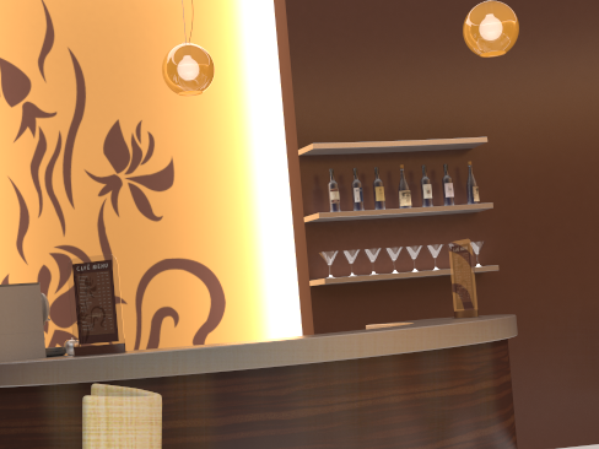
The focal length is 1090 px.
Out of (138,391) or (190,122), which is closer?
(138,391)

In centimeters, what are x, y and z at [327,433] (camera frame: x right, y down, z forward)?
(11, 83, 428)

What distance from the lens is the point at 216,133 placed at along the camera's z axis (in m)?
7.81

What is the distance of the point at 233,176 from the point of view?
7.84 meters

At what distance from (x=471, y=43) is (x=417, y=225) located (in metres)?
1.86

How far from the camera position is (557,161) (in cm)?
773

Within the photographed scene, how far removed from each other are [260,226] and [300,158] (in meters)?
0.85

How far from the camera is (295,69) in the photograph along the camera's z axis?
7.30 metres

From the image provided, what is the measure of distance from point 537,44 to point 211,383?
4503 mm

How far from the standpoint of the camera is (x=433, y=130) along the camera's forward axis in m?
7.58

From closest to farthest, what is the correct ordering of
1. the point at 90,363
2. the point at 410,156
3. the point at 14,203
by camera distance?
the point at 90,363 < the point at 14,203 < the point at 410,156

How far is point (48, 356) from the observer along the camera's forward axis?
4900mm

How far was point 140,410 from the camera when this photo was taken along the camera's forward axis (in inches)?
125

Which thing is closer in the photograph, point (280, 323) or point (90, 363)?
point (90, 363)

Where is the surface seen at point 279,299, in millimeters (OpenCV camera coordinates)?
(-148, 551, 7905)

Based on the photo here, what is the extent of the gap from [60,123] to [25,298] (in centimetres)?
262

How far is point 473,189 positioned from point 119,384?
378cm

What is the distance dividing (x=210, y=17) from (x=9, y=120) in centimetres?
169

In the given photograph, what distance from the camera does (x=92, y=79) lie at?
739 cm

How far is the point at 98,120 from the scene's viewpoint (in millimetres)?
7377

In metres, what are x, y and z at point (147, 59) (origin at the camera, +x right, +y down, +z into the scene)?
(-1.05, -1.13, 7.61)

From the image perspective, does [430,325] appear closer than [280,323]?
Yes

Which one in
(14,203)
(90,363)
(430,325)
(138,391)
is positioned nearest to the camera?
(138,391)
